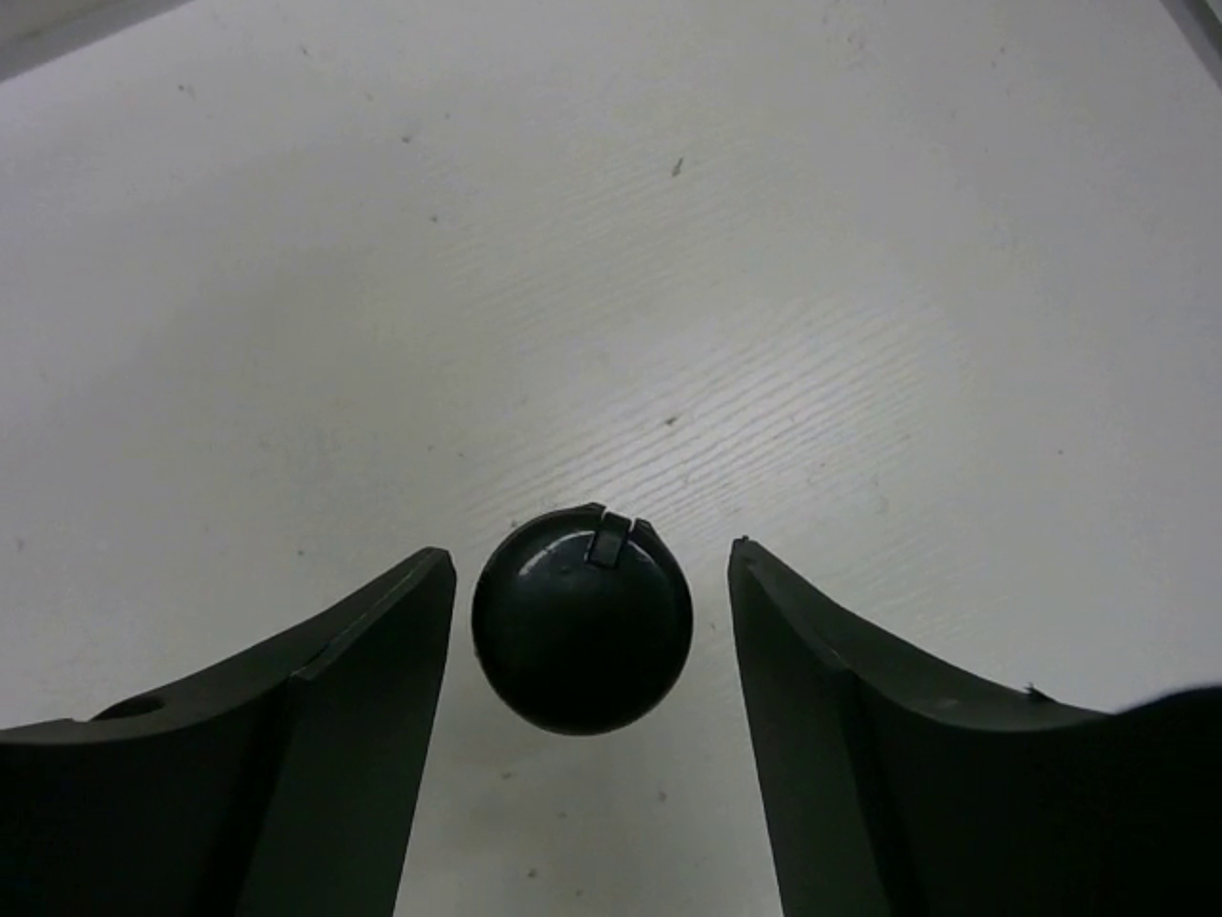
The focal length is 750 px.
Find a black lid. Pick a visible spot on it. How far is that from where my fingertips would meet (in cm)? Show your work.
Where the fingertips would meet: at (589, 563), depth ≈ 14.9 cm
Black lid: at (583, 600), depth ≈ 13.6 cm
Ahead = object depth - fingertip depth = 13.6 - 14.9 = -1.3 cm
Right of the fingertips ≈ -0.1 cm
Down from the fingertips ≈ 0.5 cm
Straight-line distance = √(ahead² + right² + down²) = √((-1.3)² + (-0.1)² + 0.5²) = 1.4 cm
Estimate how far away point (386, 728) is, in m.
0.11
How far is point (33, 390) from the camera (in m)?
0.25
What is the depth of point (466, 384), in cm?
25.0
